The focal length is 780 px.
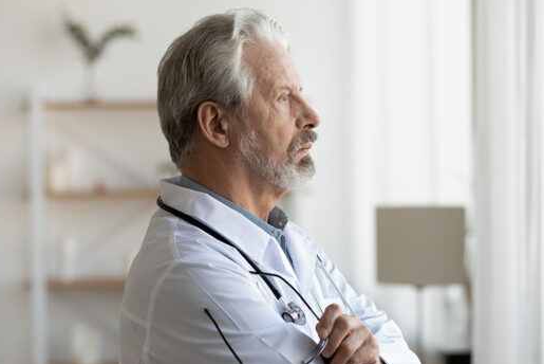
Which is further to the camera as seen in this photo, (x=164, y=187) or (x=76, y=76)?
(x=76, y=76)

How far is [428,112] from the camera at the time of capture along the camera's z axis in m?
3.11

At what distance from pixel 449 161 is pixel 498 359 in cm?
119

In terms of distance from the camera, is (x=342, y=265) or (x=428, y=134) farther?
(x=342, y=265)

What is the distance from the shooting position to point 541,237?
193cm

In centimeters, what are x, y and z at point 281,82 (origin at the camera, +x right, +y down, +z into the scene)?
(2, -18, 143)

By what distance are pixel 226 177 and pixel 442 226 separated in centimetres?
129

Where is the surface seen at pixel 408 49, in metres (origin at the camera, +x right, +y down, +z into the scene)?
(0.57, -0.56, 3.28)

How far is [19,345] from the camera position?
4.17m

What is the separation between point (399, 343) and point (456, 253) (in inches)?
43.6

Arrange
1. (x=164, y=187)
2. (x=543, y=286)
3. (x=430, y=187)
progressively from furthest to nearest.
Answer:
(x=430, y=187)
(x=543, y=286)
(x=164, y=187)

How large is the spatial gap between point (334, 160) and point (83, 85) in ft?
4.56

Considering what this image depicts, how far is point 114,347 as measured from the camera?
13.7 feet

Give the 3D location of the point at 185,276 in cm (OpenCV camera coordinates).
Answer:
(-13, 14, 116)

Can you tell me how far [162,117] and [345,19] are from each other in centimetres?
286

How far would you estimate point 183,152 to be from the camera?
146 cm

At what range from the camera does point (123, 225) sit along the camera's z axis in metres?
4.17

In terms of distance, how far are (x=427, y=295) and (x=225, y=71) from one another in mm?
1994

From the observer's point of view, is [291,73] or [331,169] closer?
[291,73]

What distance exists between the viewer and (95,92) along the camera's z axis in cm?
415

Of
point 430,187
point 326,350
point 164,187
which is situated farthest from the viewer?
point 430,187

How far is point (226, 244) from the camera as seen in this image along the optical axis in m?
1.27

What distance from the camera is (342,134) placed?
13.6 feet
